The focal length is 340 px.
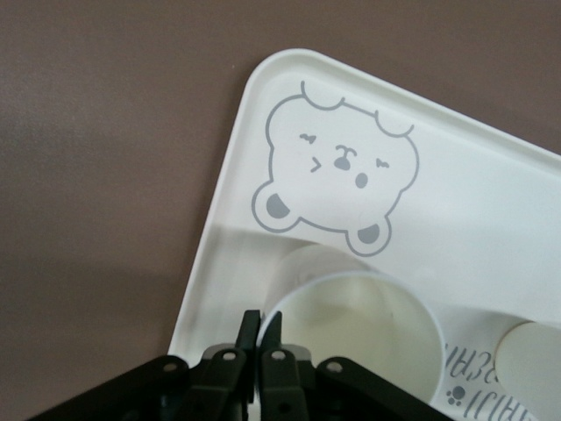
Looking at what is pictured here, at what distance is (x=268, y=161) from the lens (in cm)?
19.8

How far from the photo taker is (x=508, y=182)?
0.23 metres

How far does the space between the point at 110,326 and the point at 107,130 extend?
0.360ft

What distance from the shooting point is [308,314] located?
0.693 feet

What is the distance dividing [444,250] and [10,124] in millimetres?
265

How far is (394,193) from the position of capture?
0.714 ft

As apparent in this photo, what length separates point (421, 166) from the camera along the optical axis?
220 mm

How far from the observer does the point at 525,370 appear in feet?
0.75

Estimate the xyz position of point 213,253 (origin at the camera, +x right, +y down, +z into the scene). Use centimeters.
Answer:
(-4.0, 2.3, 19.6)

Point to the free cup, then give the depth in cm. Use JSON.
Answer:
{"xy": [530, 360], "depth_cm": 22.8}

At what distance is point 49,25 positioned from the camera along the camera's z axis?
0.17 meters

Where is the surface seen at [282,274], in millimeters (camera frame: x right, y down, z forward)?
(0, 33, 188)

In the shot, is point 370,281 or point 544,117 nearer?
point 370,281

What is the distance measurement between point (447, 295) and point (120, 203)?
21.9 centimetres

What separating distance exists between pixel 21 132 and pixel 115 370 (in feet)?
0.46

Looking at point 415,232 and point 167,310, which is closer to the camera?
point 167,310

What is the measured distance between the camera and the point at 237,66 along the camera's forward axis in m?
0.19

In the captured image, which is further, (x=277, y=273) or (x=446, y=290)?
(x=446, y=290)
